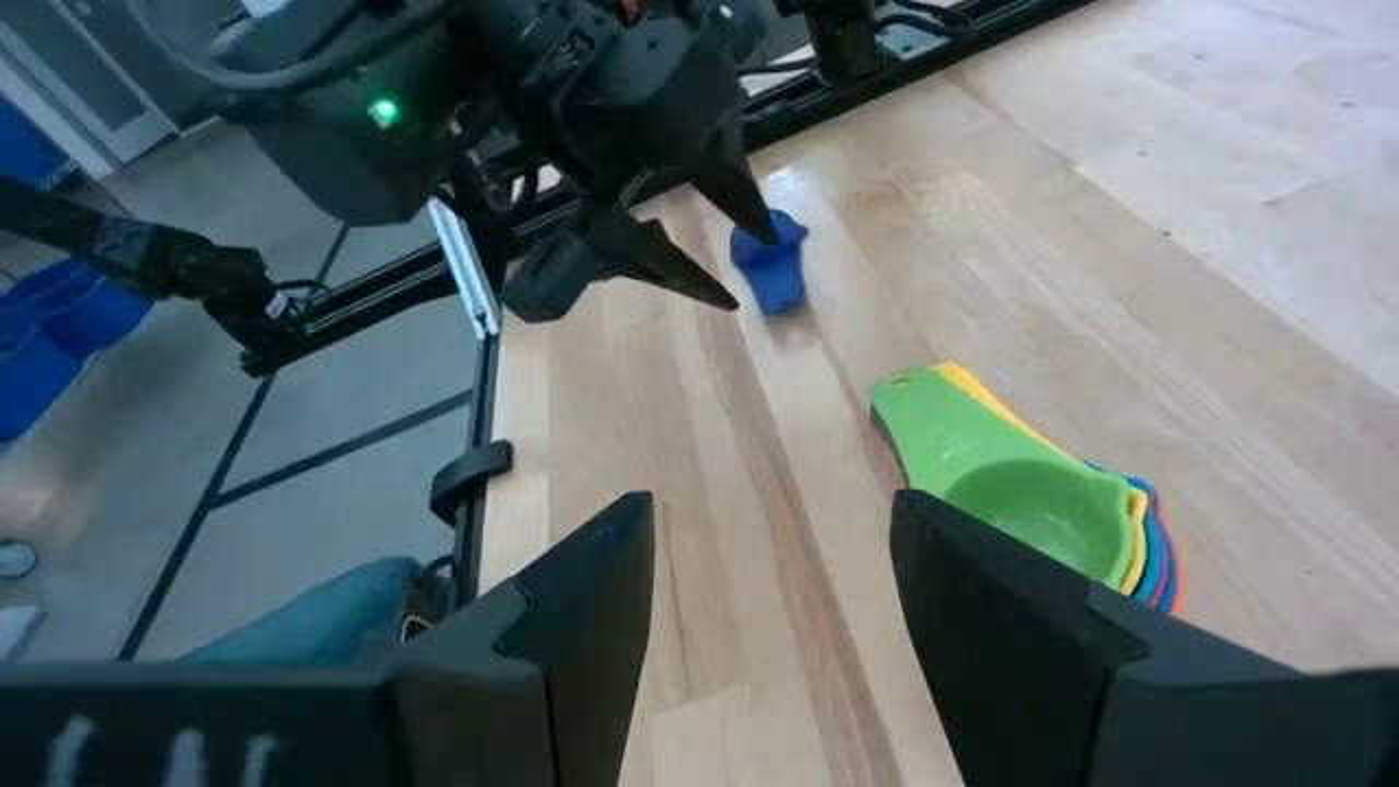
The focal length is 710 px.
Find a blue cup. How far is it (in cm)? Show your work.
Position in the image: (770, 263)
Opposite edges: (733, 262), (801, 262)
Span in the image = 801 − 733 = 68 px
Real span ≈ 4.9 cm
Distance = focal length × real span ÷ span in the image = 710 × 4.9 ÷ 68 = 51.2 cm
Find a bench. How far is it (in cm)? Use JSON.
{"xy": [1225, 263], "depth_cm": 35.4}
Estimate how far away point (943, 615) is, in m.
0.087
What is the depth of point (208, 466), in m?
2.543
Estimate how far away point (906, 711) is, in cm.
26.6
